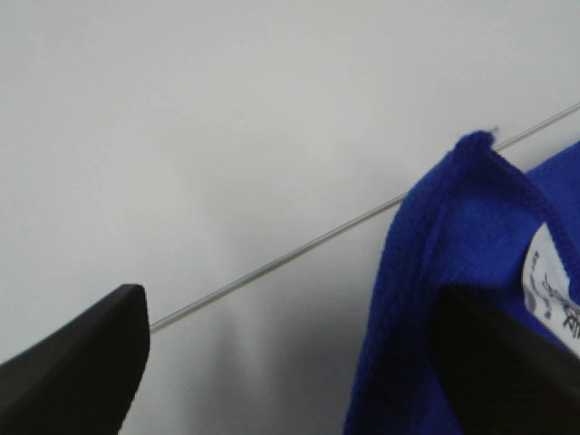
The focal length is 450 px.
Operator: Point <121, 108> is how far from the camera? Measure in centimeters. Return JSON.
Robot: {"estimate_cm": 29.9}
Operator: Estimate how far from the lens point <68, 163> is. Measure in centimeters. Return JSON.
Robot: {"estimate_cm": 27.9}
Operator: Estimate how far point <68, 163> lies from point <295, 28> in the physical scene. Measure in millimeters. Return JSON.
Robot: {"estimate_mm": 178}
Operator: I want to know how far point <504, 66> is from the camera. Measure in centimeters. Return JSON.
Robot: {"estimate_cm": 27.8}
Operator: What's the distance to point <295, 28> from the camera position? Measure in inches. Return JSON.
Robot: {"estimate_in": 12.6}
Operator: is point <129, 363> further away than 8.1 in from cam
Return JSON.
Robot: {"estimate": false}
